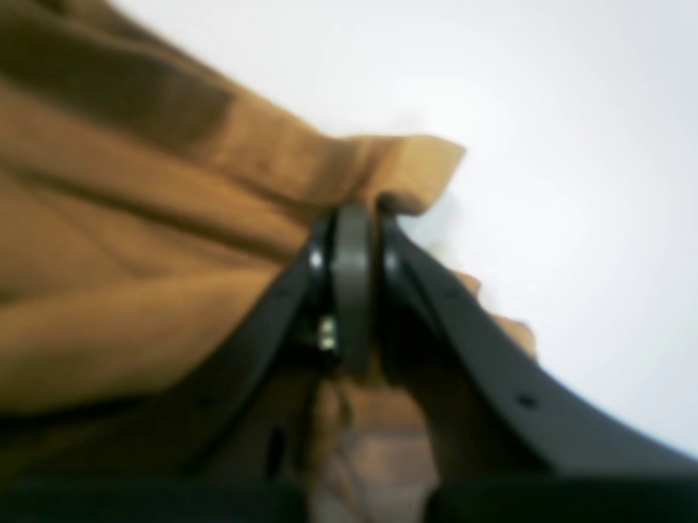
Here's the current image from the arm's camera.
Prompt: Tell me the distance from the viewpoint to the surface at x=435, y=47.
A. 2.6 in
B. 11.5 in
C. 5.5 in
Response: C.

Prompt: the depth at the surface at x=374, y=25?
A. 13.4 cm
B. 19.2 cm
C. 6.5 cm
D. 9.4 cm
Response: A.

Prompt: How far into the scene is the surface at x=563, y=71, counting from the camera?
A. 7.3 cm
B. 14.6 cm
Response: B.

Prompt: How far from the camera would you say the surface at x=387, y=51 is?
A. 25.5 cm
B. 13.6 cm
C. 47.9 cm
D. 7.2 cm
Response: B.

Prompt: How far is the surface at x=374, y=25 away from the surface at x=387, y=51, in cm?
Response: 0.9 cm

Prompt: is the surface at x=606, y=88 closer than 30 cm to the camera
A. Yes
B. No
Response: A.

